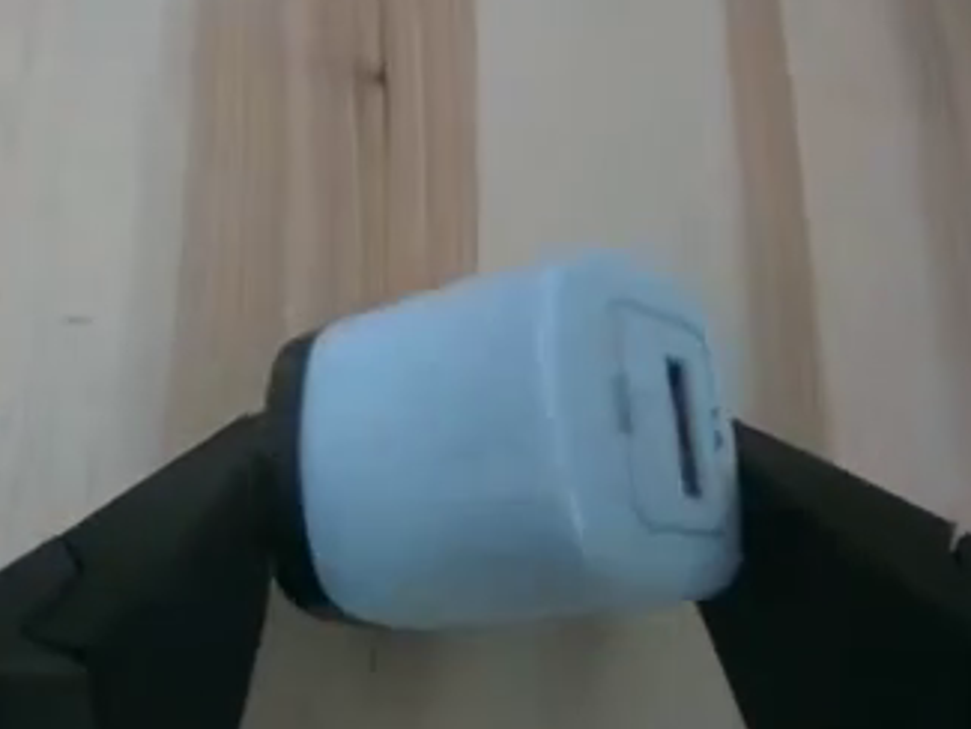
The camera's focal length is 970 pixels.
From the image, the width of the small white cube-like plug at pixel (506, 461) is estimated at 0.029 meters.
Taking its longest dimension, the small white cube-like plug at pixel (506, 461) measures about 0.042 meters.
